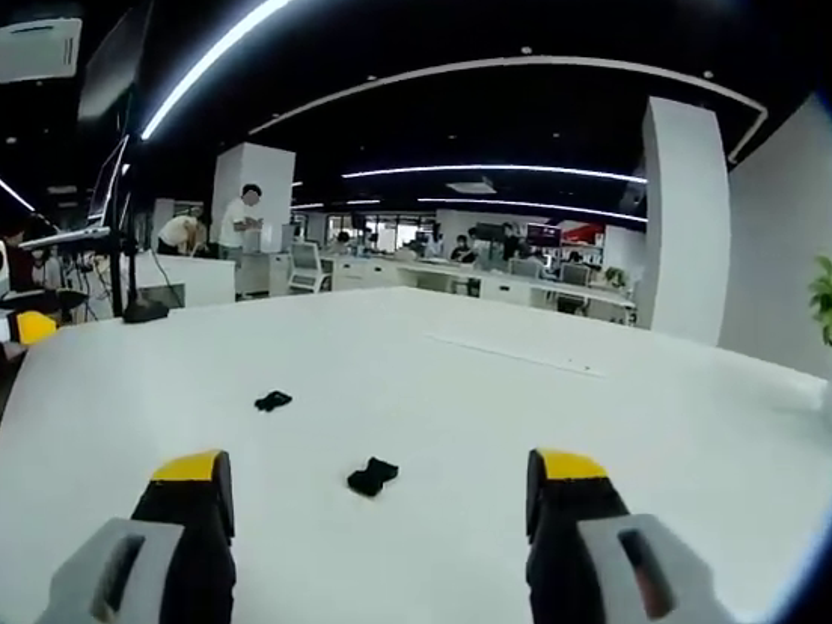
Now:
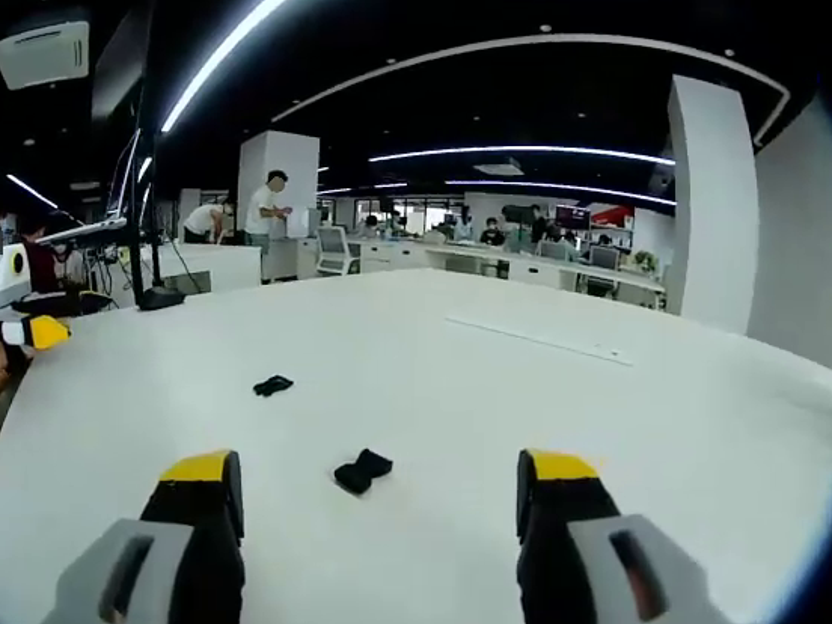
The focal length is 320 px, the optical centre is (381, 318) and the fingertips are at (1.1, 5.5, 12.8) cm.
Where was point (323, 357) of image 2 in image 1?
[314, 373]
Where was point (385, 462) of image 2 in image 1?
[391, 468]
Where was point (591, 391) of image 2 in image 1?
[570, 402]
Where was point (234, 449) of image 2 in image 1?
[224, 450]
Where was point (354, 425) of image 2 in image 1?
[356, 436]
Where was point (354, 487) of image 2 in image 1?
[367, 491]
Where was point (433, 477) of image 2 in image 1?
[436, 483]
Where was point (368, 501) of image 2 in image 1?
[380, 503]
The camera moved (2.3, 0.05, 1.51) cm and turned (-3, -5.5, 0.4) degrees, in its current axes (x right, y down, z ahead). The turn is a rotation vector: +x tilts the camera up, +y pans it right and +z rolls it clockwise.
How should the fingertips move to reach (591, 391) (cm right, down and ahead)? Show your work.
Same point in image 1: (570, 402)
Lens distortion: too large to triangulate
Estimated depth ~ 27.0 cm
Right of the camera ~ 21.6 cm
Down from the camera ~ 7.4 cm
From the fingertips = (right, down, depth) - fingertips = (21.6, 7.4, 27.0) - (1.1, 5.5, 12.8) = (20.5, 1.9, 14.2) cm
If I closed now, would that point be between the fingertips? no
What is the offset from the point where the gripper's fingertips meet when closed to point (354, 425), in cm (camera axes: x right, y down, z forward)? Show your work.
Same point in image 1: (356, 436)
Lens distortion: small
With the camera's turn undone = (356, 436) rotated by (3, 5.5, -0.4) degrees = (388, 417)
Disparity in x = 388 - 354 = 34 px
Pixels from centre = 388 - 381 = 7 px
Depth = (focal length * move right - pixels from centre * move ahead) / disparity = (320 * 2.3 - 7 * 1.51) / 34 = (736 - 10.57) / 34 = 725.43 / 34 = 21.3 cm
Right of the camera ~ -1.8 cm
Down from the camera ~ 7.5 cm
From the fingertips = (right, down, depth) - fingertips = (-1.8, 7.5, 21.3) - (1.1, 5.5, 12.8) = (-2.9, 2.0, 8.5) cm
If I closed now, would that point be between the fingertips? no
